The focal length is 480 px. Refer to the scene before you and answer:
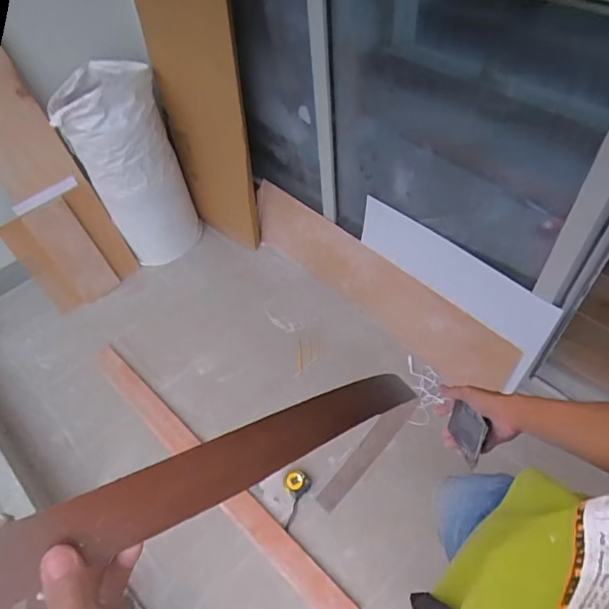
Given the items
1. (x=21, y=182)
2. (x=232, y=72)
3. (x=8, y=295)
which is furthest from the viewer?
(x=8, y=295)

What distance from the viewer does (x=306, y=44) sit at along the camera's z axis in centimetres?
135.5

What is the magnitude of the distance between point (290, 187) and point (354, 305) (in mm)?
532

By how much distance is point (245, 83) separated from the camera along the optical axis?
4.876 feet

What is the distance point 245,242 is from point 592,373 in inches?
55.23

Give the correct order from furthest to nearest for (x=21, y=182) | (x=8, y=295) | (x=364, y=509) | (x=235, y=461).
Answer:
(x=8, y=295), (x=21, y=182), (x=364, y=509), (x=235, y=461)

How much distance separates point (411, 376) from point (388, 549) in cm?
52.3

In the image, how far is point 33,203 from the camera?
1654 millimetres

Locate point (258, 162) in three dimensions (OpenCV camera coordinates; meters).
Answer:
(-0.177, -0.550, 1.846)

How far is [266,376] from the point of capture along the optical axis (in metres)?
1.640

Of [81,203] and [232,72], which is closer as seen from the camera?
[232,72]

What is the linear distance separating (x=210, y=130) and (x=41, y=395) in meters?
1.083

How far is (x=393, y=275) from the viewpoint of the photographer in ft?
5.150

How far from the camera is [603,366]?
1536mm

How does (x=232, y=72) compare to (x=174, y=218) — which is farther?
(x=174, y=218)

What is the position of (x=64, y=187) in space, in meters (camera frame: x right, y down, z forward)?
(-0.847, -0.415, 1.689)

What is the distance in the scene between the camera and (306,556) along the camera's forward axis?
1263mm

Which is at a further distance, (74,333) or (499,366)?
(74,333)

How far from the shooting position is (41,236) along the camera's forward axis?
1.727 metres

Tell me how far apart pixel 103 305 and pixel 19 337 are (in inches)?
12.51

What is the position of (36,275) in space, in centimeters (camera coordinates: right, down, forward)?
(-100.2, -11.0, 178.4)

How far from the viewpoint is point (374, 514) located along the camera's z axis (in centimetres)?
128.8

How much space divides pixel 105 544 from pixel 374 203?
1.264 metres
